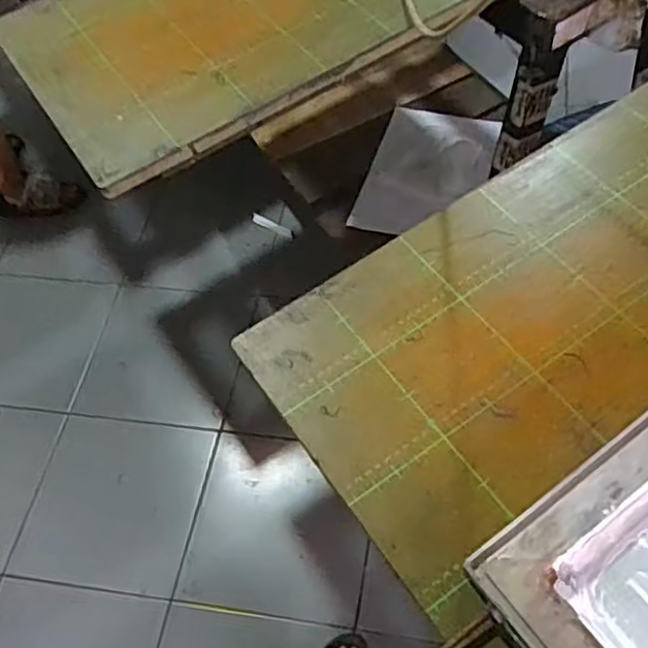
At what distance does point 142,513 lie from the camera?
5.392 ft

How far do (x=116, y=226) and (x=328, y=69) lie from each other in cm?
146.6

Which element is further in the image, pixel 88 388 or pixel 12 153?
pixel 12 153

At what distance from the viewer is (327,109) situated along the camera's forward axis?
2.004 metres

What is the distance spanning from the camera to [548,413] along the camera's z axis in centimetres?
54.7

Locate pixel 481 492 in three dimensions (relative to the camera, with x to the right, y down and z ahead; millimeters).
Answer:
(129, 138, 521)

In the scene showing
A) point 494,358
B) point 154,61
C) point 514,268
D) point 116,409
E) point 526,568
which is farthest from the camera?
point 116,409

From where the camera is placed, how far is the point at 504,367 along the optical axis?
581 millimetres

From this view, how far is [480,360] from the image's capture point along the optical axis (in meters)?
0.589

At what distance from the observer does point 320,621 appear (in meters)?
1.403

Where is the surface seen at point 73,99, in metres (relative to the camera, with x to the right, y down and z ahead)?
(-0.321, -0.287, 0.894)

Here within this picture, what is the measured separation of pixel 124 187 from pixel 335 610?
3.348 feet

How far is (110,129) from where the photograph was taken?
0.852 meters

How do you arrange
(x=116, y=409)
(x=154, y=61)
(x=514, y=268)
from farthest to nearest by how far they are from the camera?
(x=116, y=409), (x=154, y=61), (x=514, y=268)

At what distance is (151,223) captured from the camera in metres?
2.156

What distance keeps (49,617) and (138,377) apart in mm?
699

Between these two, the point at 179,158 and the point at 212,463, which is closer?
the point at 179,158

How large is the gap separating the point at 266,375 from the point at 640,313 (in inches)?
13.94

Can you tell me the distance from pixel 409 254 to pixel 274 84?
1.105 ft

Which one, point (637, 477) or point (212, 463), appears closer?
point (637, 477)

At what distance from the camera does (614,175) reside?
71.0 cm

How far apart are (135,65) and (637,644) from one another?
2.915 ft

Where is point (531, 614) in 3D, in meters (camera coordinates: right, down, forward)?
(0.146, 0.205, 0.441)
